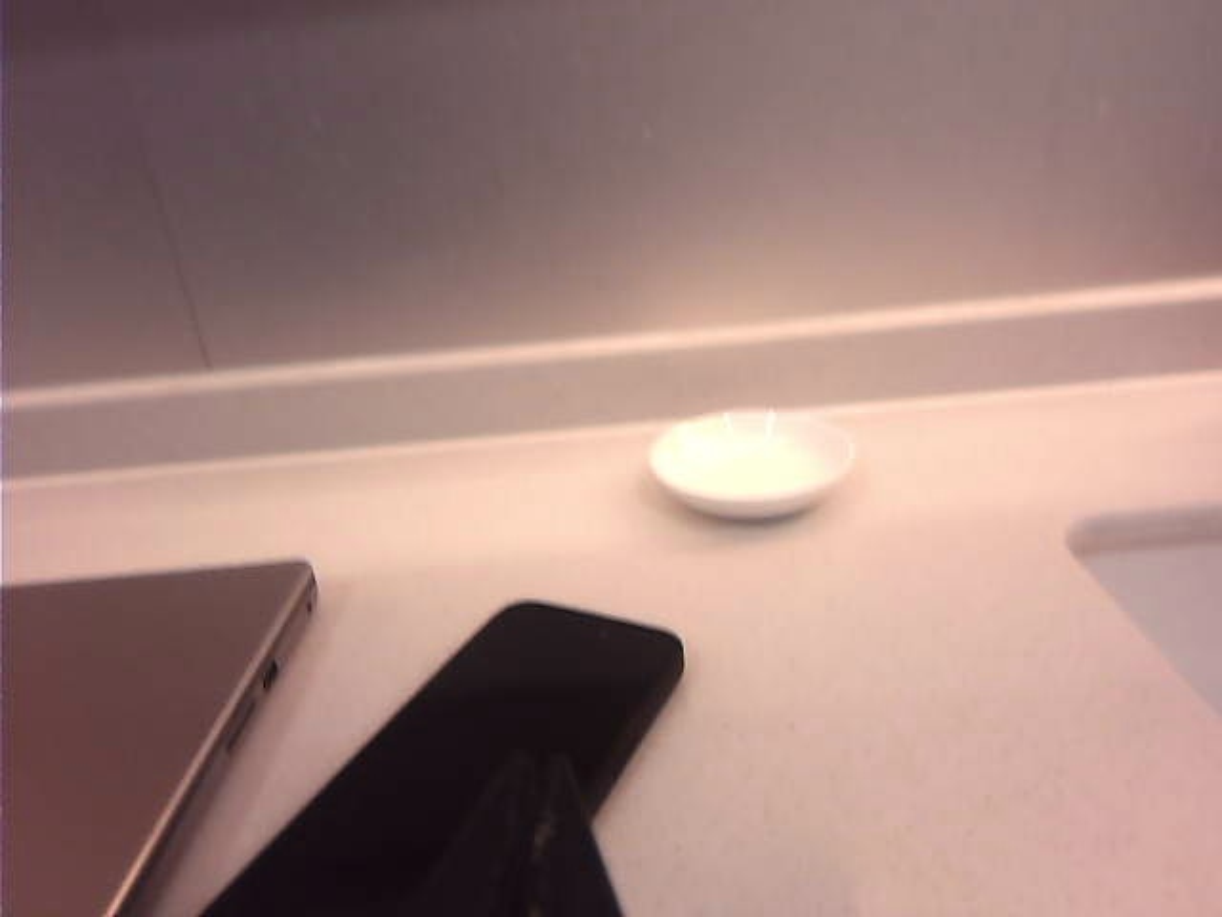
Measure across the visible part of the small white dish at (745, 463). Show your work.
Physical size ~ 9.8 cm
Edges: (650, 464), (852, 464)
Apparent size = 852 - 650 = 202 px
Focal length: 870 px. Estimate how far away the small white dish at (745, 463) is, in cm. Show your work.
Depth = focal length * physical size / apparent size = 870 * 9.8 / 202 = 42.2 cm
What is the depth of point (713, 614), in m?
0.342
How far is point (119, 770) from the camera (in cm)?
26.0
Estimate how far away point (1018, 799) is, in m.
0.249
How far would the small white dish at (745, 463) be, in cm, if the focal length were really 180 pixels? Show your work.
Depth = focal length * physical size / apparent size = 180 * 9.8 / 202 = 8.7 cm
